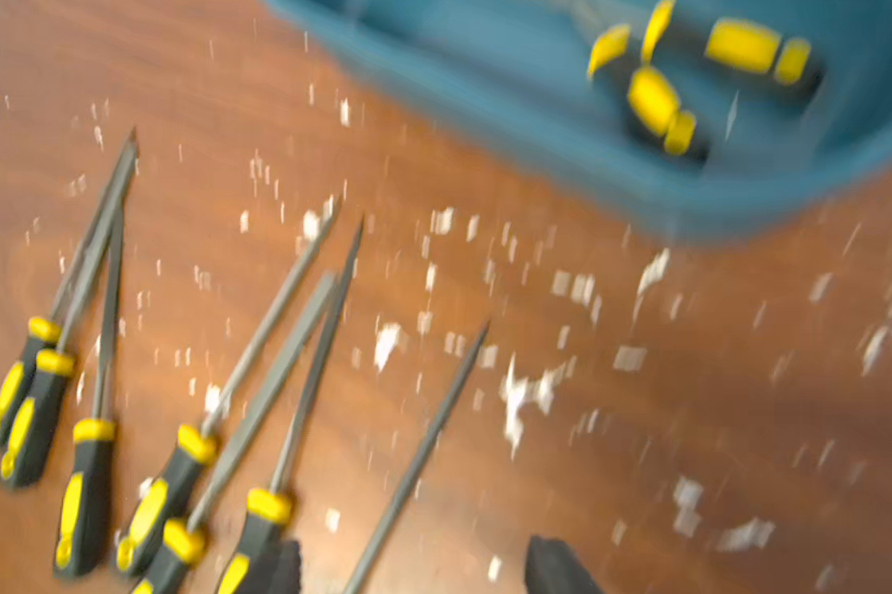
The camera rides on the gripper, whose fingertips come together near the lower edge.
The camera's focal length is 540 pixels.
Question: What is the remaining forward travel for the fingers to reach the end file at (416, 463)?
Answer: Close to 93 millimetres.

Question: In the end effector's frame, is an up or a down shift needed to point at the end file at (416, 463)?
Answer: Go down.

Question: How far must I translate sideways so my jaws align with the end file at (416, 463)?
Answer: Around 8 millimetres right.

